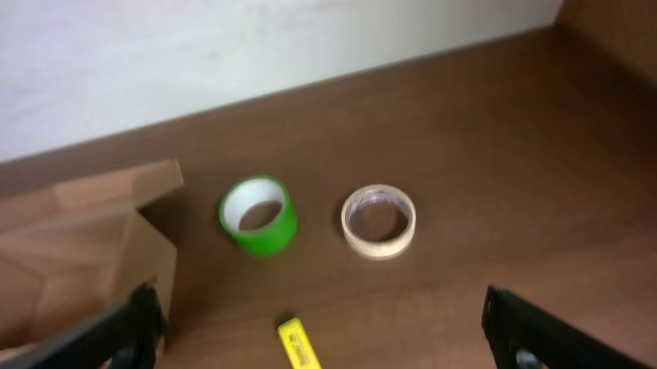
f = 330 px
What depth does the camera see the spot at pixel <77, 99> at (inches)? 22.1 inches
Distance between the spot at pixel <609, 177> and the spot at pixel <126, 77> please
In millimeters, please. 724 millimeters
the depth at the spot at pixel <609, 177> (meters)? 0.422 meters
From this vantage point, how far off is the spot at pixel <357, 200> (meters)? 0.434 meters
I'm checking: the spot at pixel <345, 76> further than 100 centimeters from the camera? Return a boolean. False
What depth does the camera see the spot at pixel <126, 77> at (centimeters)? 54.8 centimeters
